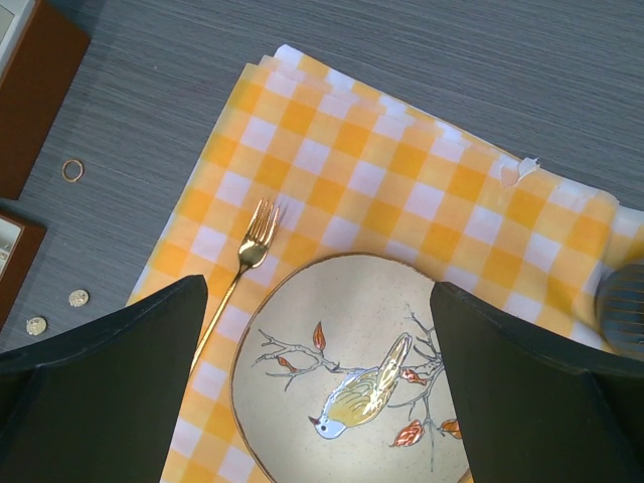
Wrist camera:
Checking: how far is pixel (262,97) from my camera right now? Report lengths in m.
0.342
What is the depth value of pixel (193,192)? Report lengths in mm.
344
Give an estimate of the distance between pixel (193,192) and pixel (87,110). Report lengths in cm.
14.2
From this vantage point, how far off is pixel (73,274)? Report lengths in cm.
35.7
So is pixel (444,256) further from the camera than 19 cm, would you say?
Yep
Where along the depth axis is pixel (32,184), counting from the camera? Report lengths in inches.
14.6
